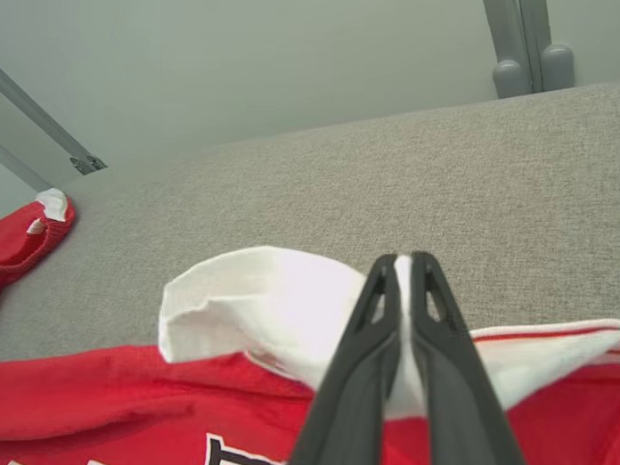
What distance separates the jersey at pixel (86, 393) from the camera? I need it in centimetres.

25.9

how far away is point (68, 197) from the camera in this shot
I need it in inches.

20.0

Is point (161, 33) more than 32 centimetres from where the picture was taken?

yes

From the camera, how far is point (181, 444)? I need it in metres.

0.221

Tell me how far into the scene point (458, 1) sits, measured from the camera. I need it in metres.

0.489

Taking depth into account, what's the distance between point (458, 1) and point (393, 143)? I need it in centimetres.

30.0

